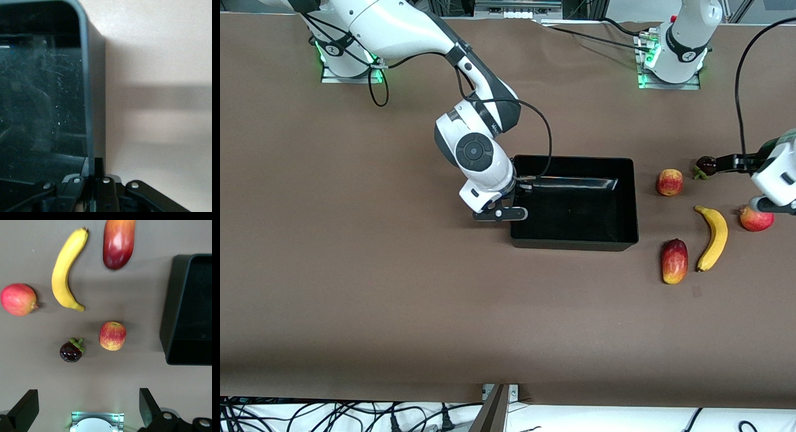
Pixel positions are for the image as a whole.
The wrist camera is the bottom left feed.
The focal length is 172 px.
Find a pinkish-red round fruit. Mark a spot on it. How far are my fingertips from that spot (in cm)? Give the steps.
Where the fingertips would meet: pixel (90, 392), depth ≈ 16.4 cm
Pinkish-red round fruit: pixel (19, 299), depth ≈ 38.4 cm
Forward = object depth − fingertip depth = 38.4 − 16.4 = 22.0 cm
Right of the fingertips ≈ -17.4 cm
Down from the fingertips ≈ -12.7 cm
Distance = √(forward² + right² + down²) = √(22.0² + (-17.4)² + (-12.7)²) = 30.8 cm
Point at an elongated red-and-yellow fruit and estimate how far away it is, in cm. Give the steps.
Location: (117, 242)
Edge pixels: (103, 243), (133, 245)
Size in pixels = √((133 − 103)² + (245 − 243)²) = 30 px
Physical size ≈ 6.1 cm
Distance = focal length × physical size / size in pixels = 172 × 6.1 / 30 = 35.0 cm
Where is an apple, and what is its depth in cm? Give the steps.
Location: (112, 335)
Edge pixels: (108, 350), (116, 321)
Size in pixels = √((116 − 108)² + (350 − 321)²) = 30 px
Physical size ≈ 7.6 cm
Distance = focal length × physical size / size in pixels = 172 × 7.6 / 30 = 43.6 cm
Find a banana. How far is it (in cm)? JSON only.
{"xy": [66, 270], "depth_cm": 38.4}
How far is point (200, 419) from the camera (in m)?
0.100
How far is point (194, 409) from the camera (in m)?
0.603
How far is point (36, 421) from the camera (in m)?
0.679
